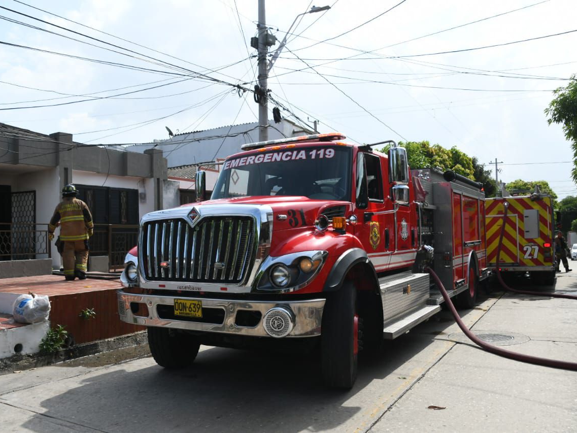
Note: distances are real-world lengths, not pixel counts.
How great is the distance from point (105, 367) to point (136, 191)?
1226 cm

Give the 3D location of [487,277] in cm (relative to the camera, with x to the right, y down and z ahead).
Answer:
(458, 141, 1183)

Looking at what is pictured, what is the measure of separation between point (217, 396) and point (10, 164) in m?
11.8

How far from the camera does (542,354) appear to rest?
20.0ft

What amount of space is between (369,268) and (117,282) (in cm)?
442

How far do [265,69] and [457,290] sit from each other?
27.2ft

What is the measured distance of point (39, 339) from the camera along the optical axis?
19.0 ft

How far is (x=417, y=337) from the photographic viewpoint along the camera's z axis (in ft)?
24.0

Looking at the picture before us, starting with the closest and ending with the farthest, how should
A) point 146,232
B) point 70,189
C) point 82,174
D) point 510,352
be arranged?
point 146,232 → point 510,352 → point 70,189 → point 82,174

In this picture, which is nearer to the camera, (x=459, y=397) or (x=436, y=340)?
(x=459, y=397)

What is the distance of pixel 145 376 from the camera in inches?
212

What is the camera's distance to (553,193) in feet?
196

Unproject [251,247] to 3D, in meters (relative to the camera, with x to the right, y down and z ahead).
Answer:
(-0.31, 0.26, 4.27)

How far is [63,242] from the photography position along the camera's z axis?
834 centimetres

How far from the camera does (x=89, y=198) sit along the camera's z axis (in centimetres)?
1581

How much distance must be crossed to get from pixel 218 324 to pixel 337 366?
110cm

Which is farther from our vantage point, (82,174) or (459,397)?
(82,174)

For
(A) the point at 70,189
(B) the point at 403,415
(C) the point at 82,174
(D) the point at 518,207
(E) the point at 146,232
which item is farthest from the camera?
(C) the point at 82,174

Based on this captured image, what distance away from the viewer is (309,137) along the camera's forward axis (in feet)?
19.9

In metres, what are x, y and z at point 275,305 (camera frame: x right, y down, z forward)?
(-0.10, 0.71, 4.05)

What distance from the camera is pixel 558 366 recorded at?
5.46 meters

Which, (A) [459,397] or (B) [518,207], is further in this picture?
(B) [518,207]

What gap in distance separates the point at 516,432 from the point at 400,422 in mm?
825
